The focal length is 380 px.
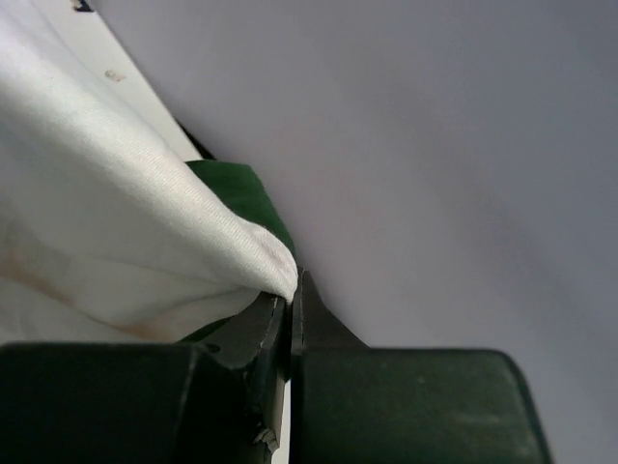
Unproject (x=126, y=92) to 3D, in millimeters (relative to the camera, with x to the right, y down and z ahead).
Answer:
(-326, -260, 670)

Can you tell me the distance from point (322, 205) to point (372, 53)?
23.5 centimetres

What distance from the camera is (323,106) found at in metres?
0.53

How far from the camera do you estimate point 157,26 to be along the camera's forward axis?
0.66 m

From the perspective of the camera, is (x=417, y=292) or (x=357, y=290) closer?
(x=417, y=292)

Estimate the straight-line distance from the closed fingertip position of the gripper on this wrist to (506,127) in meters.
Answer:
0.34

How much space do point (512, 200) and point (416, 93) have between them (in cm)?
16.2

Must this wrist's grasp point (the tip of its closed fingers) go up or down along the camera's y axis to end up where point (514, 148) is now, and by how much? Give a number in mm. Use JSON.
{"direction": "up", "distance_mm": 110}

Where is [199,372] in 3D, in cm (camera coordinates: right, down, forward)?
(-1.0, 1.3, 3.6)

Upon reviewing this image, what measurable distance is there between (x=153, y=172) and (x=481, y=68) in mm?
382

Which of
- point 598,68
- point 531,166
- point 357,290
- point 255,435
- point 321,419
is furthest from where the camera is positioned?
point 357,290

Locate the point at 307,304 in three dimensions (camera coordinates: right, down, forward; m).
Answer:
(0.000, 0.019, 0.106)

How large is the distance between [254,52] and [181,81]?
0.634ft

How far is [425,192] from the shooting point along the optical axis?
1.566 ft

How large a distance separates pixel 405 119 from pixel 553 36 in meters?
0.16

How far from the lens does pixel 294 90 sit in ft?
1.80

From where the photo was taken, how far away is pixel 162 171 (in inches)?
4.56

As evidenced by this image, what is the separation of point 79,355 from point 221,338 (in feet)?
0.16

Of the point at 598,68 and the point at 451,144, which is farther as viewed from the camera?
the point at 451,144

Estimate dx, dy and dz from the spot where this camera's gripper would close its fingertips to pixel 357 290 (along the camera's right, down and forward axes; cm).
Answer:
(8.6, 7.0, 47.3)

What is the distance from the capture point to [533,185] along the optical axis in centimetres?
39.2

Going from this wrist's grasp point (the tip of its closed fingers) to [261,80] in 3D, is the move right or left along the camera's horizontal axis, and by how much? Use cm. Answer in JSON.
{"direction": "left", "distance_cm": 6.8}

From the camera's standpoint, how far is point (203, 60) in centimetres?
64.1

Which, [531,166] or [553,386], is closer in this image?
[531,166]

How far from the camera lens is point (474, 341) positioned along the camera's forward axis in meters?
0.51

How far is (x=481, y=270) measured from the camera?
0.47 m

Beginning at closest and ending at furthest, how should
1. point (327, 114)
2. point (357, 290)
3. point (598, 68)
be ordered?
point (598, 68)
point (327, 114)
point (357, 290)
